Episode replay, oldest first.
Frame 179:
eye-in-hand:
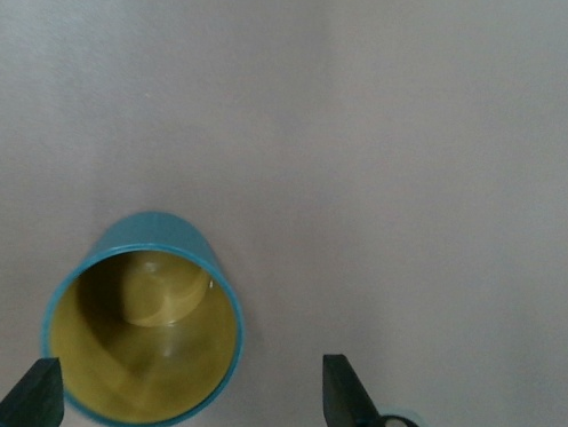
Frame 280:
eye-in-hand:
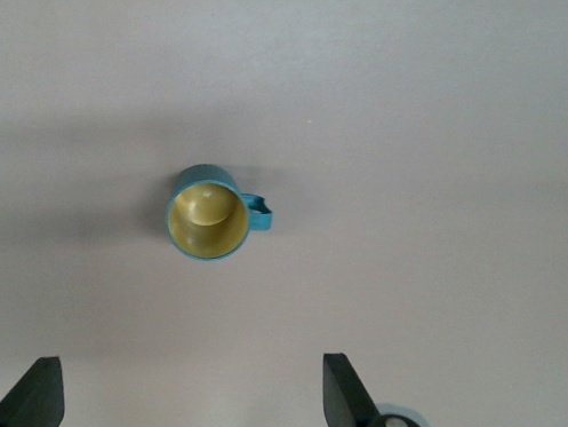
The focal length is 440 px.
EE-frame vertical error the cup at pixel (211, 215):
Up by 0.4 cm.
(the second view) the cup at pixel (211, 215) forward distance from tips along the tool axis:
34.9 cm.
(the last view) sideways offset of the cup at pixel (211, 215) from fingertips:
Right by 0.1 cm.
